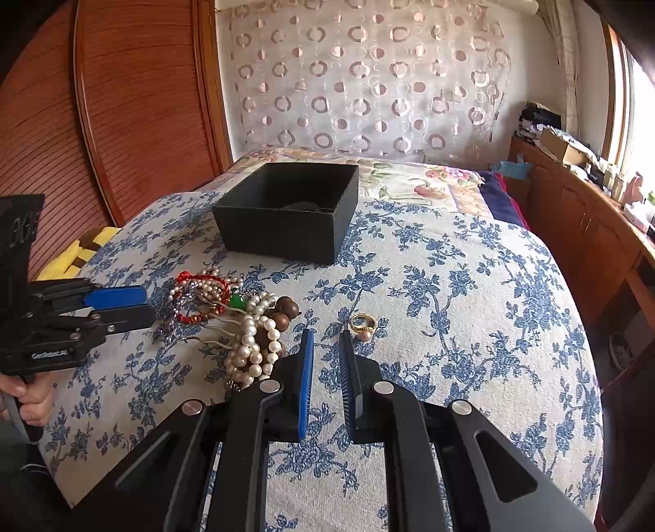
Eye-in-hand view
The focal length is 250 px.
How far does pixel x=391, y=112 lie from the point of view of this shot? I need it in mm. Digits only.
1618
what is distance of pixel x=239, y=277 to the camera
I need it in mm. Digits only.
235
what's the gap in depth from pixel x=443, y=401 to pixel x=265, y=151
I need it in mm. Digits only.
1172
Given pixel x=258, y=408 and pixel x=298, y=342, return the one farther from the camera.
pixel x=298, y=342
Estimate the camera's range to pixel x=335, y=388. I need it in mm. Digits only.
153
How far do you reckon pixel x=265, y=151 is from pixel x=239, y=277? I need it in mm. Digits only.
1324
